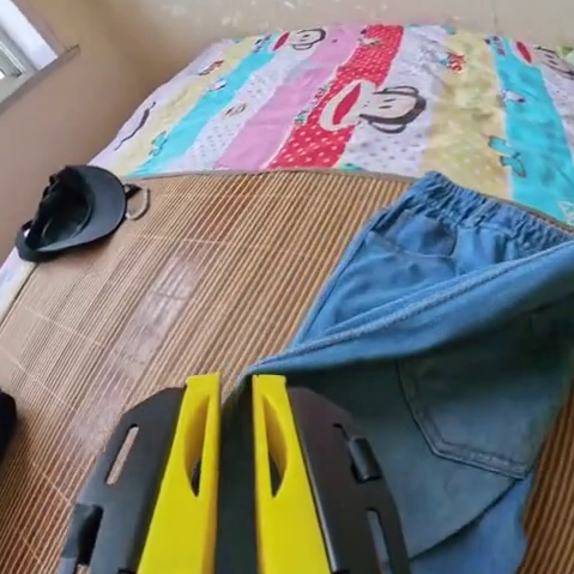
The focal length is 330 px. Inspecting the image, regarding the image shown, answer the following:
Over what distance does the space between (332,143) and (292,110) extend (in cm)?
15.1

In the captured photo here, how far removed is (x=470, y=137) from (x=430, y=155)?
0.268 feet

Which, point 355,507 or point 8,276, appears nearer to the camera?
point 355,507

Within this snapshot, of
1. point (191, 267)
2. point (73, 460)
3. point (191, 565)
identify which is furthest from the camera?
point (191, 267)

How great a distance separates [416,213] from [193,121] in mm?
537

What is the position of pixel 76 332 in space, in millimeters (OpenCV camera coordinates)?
(-280, 48, 391)

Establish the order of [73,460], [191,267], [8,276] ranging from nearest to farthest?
[73,460] → [191,267] → [8,276]

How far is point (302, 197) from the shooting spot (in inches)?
16.43

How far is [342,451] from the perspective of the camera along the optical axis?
3.18 inches

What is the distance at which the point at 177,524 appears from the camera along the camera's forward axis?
55 millimetres

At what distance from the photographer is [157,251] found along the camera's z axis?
0.436 meters

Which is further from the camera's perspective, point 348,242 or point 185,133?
point 185,133

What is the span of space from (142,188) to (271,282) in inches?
14.14

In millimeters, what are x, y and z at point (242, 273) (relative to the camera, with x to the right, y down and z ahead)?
(-47, -15, 366)

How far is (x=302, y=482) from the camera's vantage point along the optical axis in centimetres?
7.0

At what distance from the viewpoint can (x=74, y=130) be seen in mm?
1032

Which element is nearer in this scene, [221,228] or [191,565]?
[191,565]

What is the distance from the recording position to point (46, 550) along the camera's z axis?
21.6 cm

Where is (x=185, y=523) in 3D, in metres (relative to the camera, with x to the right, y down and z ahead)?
(-0.020, 0.048, 0.055)

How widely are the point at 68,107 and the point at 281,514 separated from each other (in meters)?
1.407

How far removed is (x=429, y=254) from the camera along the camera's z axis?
301mm

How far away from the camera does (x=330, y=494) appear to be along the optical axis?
0.067m

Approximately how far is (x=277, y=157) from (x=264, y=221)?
0.139 meters
